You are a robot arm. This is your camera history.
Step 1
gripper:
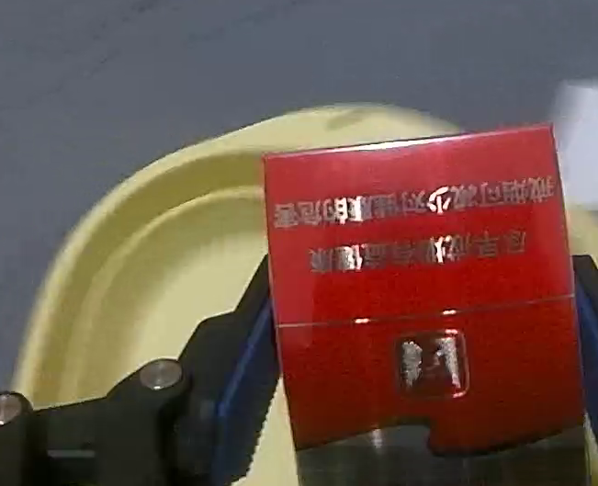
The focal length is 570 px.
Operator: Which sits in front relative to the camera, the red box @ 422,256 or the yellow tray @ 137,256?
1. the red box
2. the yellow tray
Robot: 1. the red box
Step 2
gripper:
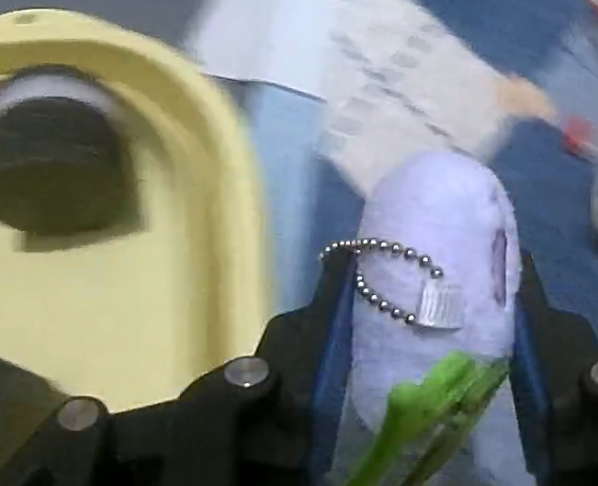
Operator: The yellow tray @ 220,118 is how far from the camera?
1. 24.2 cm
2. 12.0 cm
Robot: 1. 24.2 cm
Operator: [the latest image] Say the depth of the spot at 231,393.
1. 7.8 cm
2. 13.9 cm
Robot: 1. 7.8 cm
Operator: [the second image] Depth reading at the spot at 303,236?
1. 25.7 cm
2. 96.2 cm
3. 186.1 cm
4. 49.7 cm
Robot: 1. 25.7 cm
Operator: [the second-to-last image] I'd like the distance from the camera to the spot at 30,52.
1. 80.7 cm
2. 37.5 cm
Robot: 2. 37.5 cm
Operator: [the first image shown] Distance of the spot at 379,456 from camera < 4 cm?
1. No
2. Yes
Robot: 1. No
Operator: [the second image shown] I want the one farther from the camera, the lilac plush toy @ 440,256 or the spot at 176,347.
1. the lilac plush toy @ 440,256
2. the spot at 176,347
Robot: 2. the spot at 176,347
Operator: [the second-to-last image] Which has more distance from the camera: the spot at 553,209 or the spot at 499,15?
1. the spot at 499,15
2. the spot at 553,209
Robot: 1. the spot at 499,15
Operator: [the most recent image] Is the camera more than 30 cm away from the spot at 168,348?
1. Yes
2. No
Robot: 2. No
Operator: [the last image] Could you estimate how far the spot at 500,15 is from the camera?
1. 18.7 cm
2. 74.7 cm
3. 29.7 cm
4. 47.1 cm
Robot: 3. 29.7 cm
